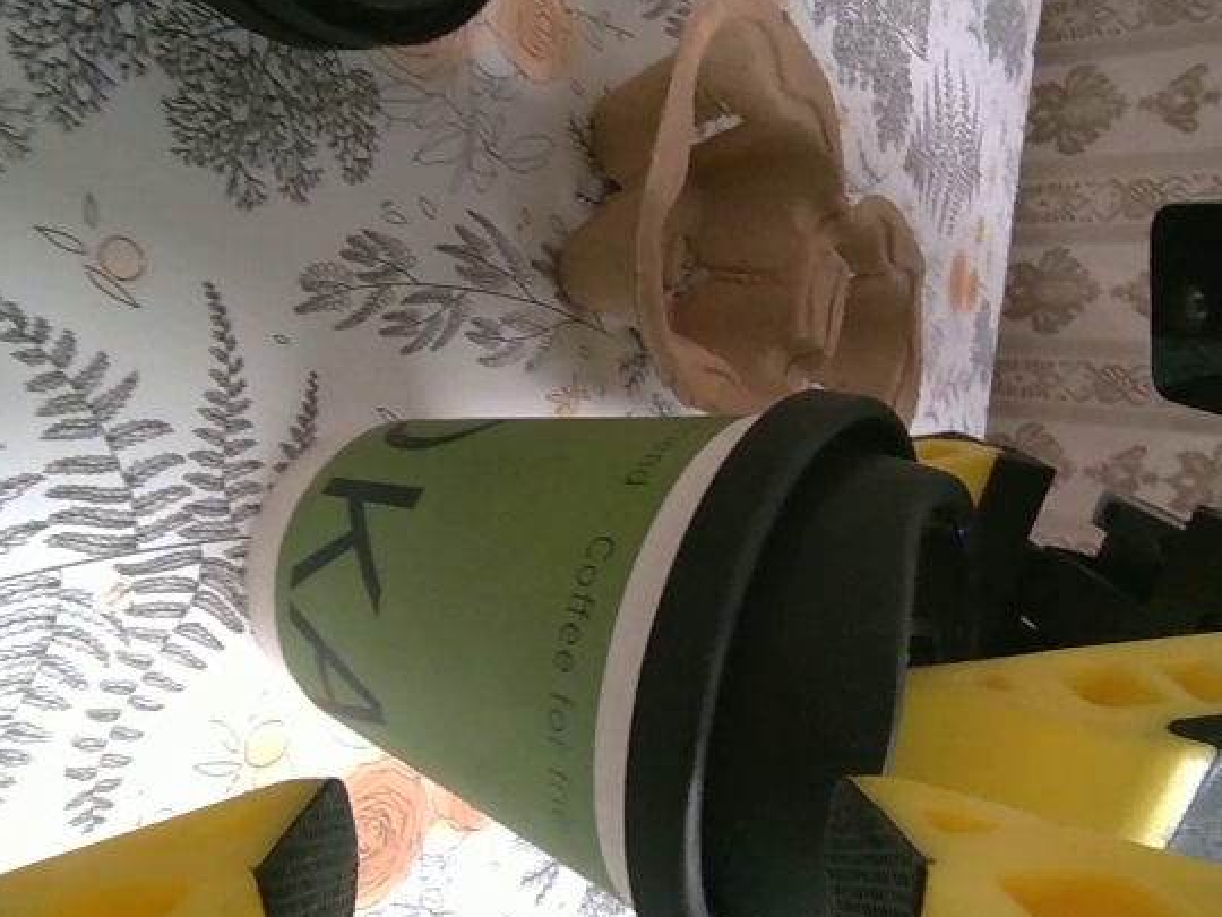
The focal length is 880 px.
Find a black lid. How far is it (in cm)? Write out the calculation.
Position in the image: (824, 549)
Endpoints: (652, 628), (891, 738)
Size in pixels = sqrt((891 - 652)**2 + (738 - 628)**2) = 263 px
Real size ~ 3.0 cm
Distance = focal length * real size / size in pixels = 880 * 3.0 / 263 = 10.0 cm
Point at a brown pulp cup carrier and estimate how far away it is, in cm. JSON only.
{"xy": [763, 288], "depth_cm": 27.4}
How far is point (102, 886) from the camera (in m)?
0.071
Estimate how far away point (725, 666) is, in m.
0.106
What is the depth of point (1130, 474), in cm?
68.2
